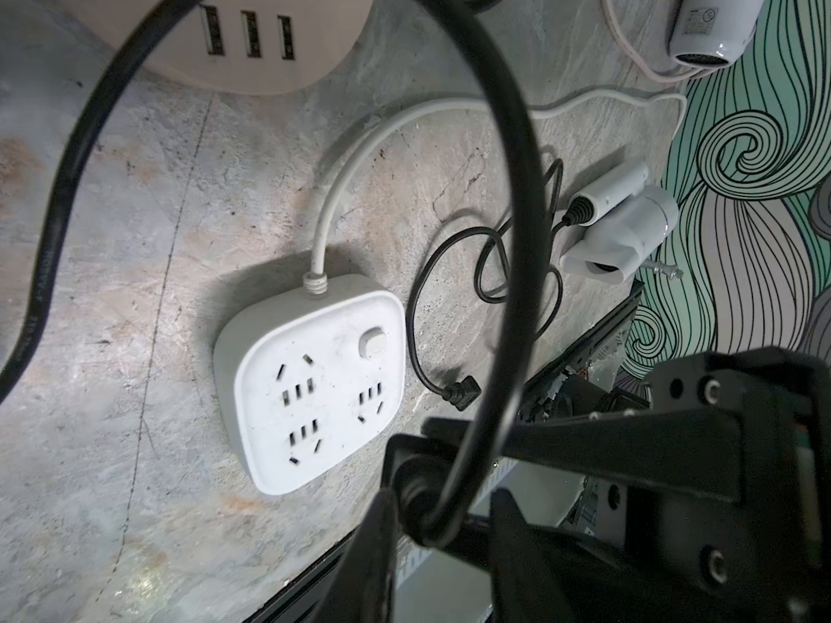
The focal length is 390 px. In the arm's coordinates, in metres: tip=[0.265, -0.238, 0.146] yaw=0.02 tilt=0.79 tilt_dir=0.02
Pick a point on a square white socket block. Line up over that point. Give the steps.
Square white socket block: at (309, 354)
Where the gripper would land: (232, 300)
Gap right in the image ~ 0.019 m
Gap up in the image ~ -0.025 m
Image right, in the arm's axes = (cos(yaw), sin(yaw)) = (cos(0.02), sin(0.02)) = (1.000, 0.020)
Image up, in the arm's axes = (-sin(yaw), cos(yaw)) = (-0.020, 1.000)
Move = gap right * image right + gap up * image up = 0.019 * (1.000, 0.020) + (-0.025) * (-0.020, 1.000) = (0.019, -0.025) m
Target = tip + move = (0.265, -0.238) + (0.019, -0.025) = (0.284, -0.263) m
Distance to move = sqrt(0.019**2 + (-0.025)**2) = 0.031 m
Lined up already (within 0.02 m)? 0.031 >= 0.02, so no
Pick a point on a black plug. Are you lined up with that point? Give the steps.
Black plug: at (463, 390)
Where the gripper would land: (232, 300)
Gap right in the image ~ 0.148 m
Gap up in the image ~ -0.134 m
Image right, in the arm's axes = (cos(yaw), sin(yaw)) = (cos(0.02), sin(0.02)) = (1.000, 0.020)
Image up, in the arm's axes = (-sin(yaw), cos(yaw)) = (-0.020, 1.000)
Move = gap right * image right + gap up * image up = 0.148 * (1.000, 0.020) + (-0.134) * (-0.020, 1.000) = (0.151, -0.131) m
Target = tip + move = (0.265, -0.238) + (0.151, -0.131) = (0.416, -0.369) m
Distance to move = sqrt(0.151**2 + (-0.131)**2) = 0.200 m
Lined up (within 0.02 m)? 0.200 >= 0.02, so no
